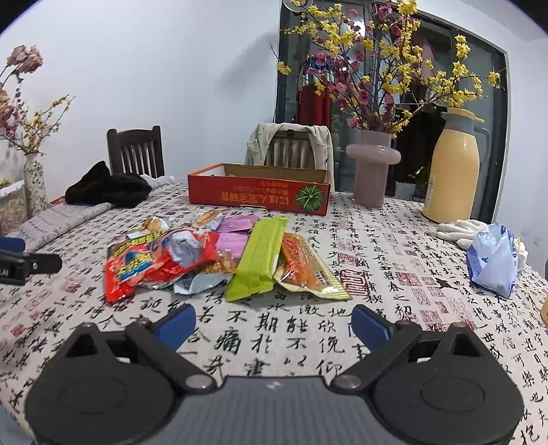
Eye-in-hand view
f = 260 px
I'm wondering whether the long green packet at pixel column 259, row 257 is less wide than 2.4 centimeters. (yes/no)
no

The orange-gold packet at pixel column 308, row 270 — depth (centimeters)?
29.7 centimeters

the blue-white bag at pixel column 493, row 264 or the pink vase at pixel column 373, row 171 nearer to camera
the blue-white bag

